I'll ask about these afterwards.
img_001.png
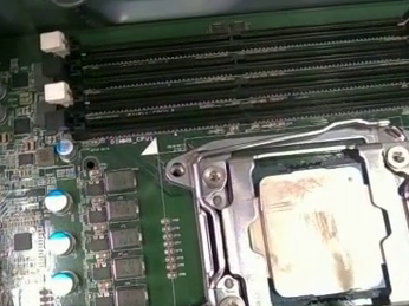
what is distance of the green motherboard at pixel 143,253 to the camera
That's 16.9cm.
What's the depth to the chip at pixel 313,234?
Its depth is about 16.9cm.
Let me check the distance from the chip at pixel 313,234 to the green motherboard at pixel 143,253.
roughly 6.1cm
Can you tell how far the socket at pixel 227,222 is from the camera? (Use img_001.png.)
Around 16.9cm.
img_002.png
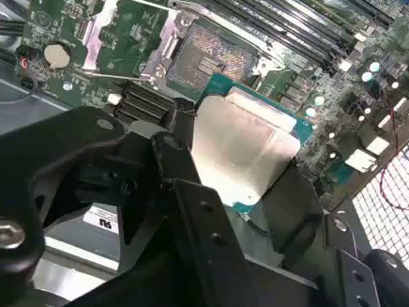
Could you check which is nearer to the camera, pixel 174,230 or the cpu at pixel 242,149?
It looks like pixel 174,230 is nearer.
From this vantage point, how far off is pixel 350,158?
It's 31.6cm away.
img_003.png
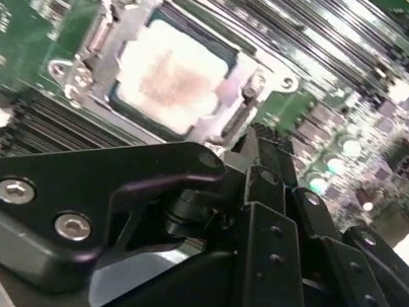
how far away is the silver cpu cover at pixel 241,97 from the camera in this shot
The silver cpu cover at pixel 241,97 sits about 19.1cm away.
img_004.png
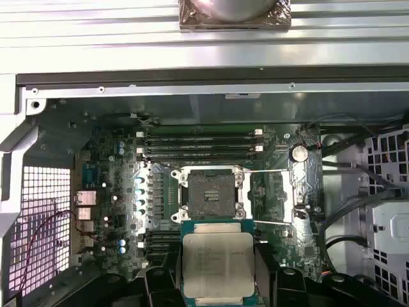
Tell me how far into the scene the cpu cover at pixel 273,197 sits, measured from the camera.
Maybe 32.3cm.
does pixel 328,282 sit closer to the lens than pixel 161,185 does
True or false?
True
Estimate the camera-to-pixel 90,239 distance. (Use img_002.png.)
I'd say 23.7cm.
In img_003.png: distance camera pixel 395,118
19.5cm or so.
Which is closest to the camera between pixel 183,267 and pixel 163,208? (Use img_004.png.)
Pixel 183,267 sits closer.
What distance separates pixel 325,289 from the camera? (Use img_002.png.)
Pixel 325,289 sits about 8.9cm away.
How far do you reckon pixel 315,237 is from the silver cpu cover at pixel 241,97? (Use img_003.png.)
Close to 10.3cm.
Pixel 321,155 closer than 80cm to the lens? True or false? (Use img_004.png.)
True
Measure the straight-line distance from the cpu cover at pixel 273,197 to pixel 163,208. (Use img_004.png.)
Just about 14.1cm.
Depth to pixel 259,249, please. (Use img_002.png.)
Roughly 31.5cm from the viewpoint.
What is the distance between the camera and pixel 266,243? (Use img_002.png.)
Its depth is about 32.4cm.
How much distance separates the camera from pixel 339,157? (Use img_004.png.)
Roughly 34.2cm.
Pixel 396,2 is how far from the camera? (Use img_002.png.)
Looks like 27.4cm.
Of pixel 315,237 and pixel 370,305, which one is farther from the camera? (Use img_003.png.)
That would be pixel 315,237.
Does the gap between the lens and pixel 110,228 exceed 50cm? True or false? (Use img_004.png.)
False
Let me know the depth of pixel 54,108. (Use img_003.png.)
Its depth is about 20.7cm.
